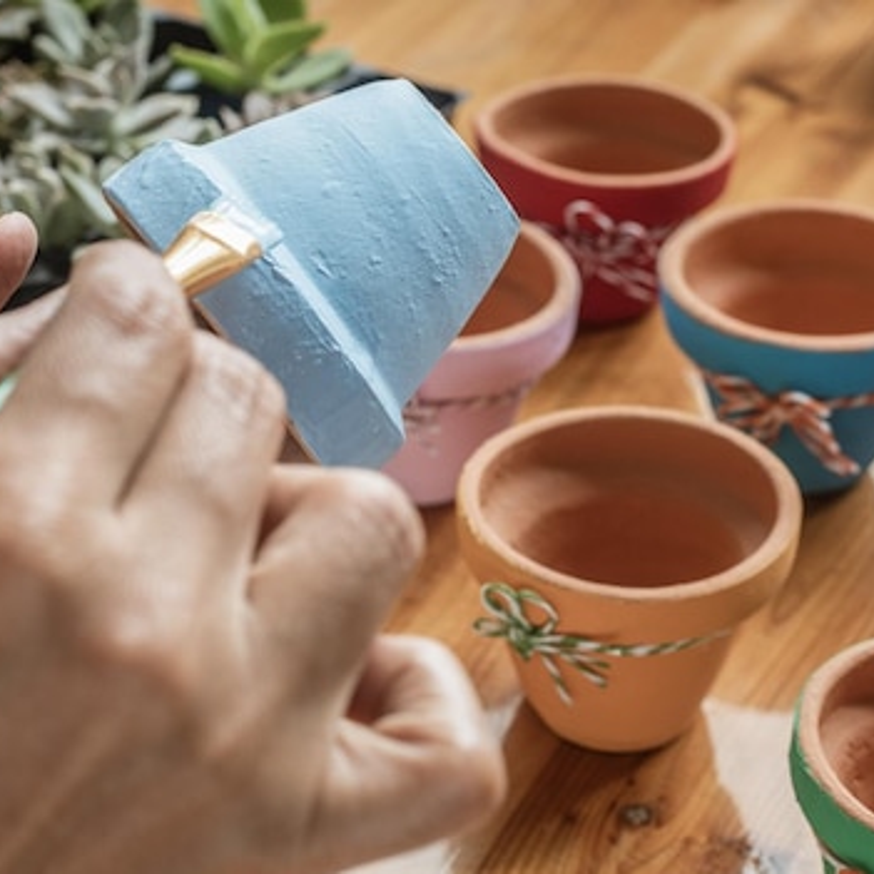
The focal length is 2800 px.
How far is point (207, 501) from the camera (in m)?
0.426
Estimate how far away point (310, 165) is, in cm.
48.7
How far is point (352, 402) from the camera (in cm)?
48.6
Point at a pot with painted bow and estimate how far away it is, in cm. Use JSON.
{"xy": [623, 561], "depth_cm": 65.2}
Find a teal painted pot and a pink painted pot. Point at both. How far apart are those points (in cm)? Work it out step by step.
Teal painted pot: pixel (812, 324), depth: about 74.0 cm
Pink painted pot: pixel (489, 367), depth: about 67.8 cm
Offset across the image: about 9.0 cm
Depth offset = 74.0 - 67.8 = 6.2 cm
Total distance = sqrt(offset across the image^2 + depth offset^2) = sqrt(9.0^2 + 6.2^2) = 10.9 cm
